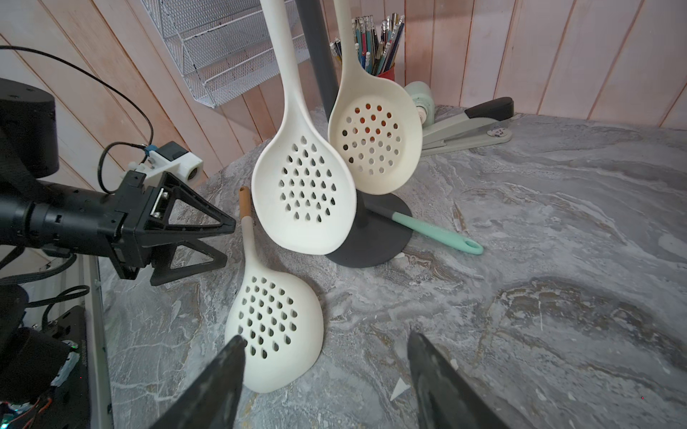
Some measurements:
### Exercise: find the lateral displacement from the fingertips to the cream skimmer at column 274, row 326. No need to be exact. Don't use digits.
six centimetres to the left

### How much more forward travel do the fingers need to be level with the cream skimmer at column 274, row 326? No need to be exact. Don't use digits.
eleven centimetres

